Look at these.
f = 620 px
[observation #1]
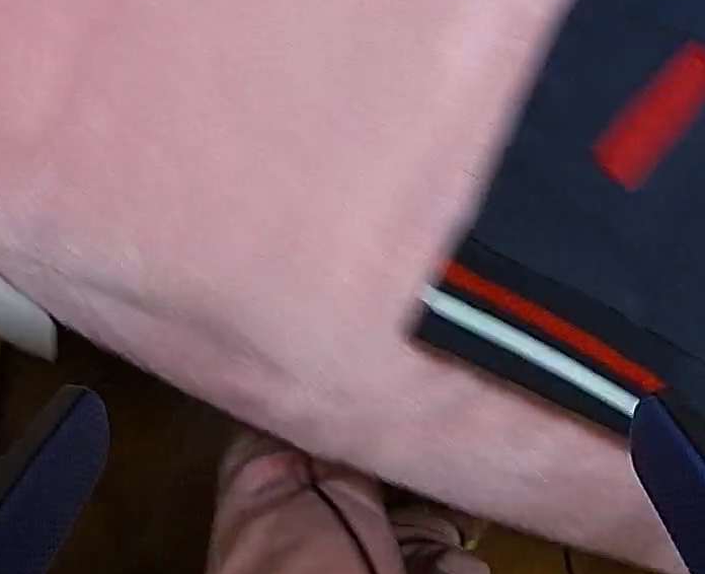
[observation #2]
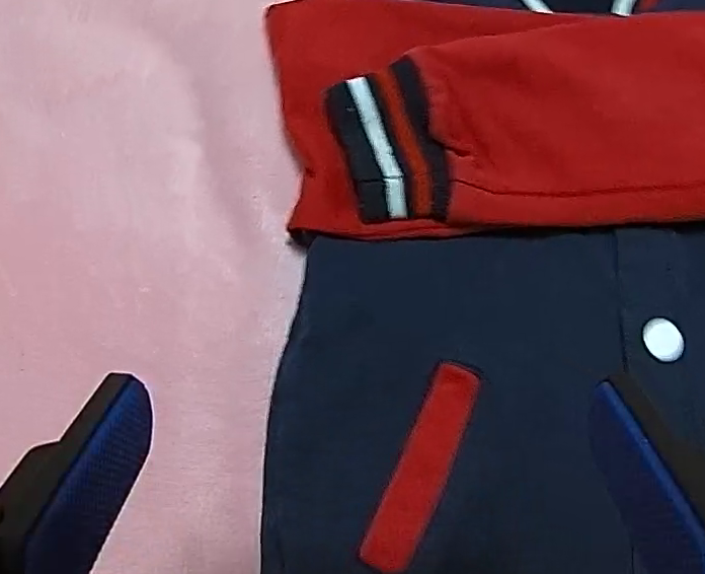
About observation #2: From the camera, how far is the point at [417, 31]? Approximately 34.3 cm.
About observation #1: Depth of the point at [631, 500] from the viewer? I'd estimate 24.8 cm.
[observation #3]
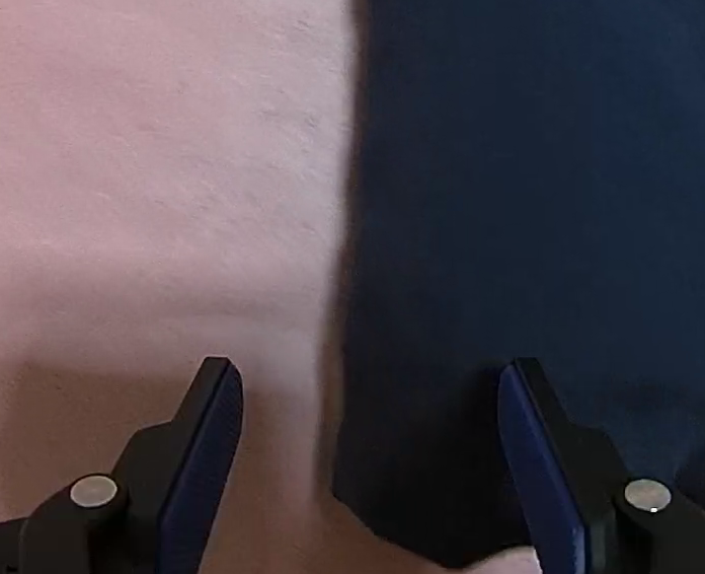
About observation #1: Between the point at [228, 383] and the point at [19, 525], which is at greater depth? The point at [228, 383] lies farther out.
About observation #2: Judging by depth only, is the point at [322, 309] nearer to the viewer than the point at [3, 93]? Yep.
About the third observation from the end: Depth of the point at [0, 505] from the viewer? Its depth is about 7.6 cm.
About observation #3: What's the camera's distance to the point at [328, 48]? I'd estimate 22.7 cm.
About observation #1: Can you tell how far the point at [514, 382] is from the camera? Roughly 23.0 cm from the viewpoint.
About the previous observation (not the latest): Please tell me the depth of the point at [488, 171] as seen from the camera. I'd say 30.5 cm.
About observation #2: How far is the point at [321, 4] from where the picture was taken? 36.3 cm, roughly.
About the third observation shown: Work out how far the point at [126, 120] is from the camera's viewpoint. Depth: 21.6 cm.
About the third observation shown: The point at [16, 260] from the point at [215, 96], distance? 9.6 cm or so.
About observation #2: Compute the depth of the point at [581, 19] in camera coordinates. The camera is 32.9 cm from the point at [581, 19].
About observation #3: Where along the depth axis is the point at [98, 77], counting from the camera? Looks like 21.4 cm.
